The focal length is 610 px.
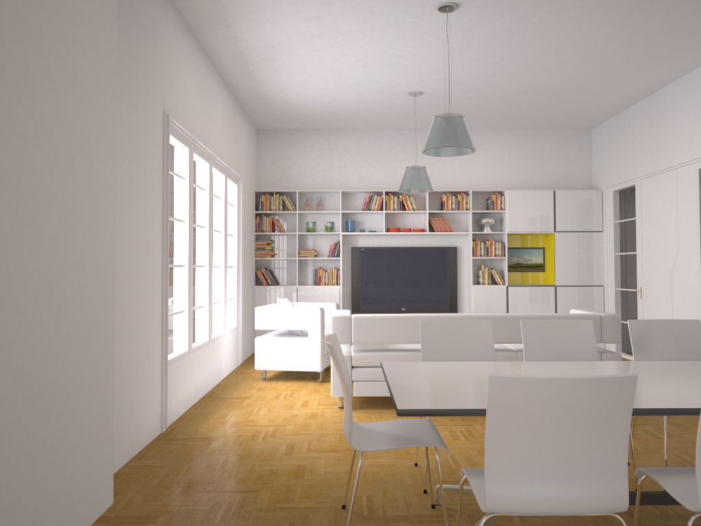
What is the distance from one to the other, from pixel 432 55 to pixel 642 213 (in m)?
3.80

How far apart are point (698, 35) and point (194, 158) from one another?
198 inches

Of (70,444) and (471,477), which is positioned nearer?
(471,477)

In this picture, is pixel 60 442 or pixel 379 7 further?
pixel 379 7

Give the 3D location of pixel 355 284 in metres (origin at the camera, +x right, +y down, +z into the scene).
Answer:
(0.08, 0.54, 9.49)

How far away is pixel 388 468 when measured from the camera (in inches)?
152

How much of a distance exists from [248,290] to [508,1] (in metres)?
5.35

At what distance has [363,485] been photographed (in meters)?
3.55

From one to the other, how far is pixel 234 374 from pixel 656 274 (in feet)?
17.8

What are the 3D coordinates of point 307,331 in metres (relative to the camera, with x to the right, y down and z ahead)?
(-0.52, 0.99, 7.41)

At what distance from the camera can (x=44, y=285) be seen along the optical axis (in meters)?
2.56

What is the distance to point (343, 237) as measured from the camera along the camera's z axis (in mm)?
9599

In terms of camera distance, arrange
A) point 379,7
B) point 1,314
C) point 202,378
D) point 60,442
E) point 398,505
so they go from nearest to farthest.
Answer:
1. point 1,314
2. point 60,442
3. point 398,505
4. point 379,7
5. point 202,378

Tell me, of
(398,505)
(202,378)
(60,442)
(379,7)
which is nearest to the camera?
(60,442)

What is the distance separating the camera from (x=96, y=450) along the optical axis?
3.08 m

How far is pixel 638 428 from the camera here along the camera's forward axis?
4.80 meters

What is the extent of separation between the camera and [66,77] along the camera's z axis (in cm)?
276

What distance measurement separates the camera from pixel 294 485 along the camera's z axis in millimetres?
3555

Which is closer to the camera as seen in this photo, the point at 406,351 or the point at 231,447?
the point at 231,447

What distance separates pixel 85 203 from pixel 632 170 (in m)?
7.52

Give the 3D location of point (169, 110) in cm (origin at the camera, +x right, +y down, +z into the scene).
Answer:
(-148, -114, 495)

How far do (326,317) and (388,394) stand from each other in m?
2.37

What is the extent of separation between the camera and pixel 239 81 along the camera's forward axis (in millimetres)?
7229
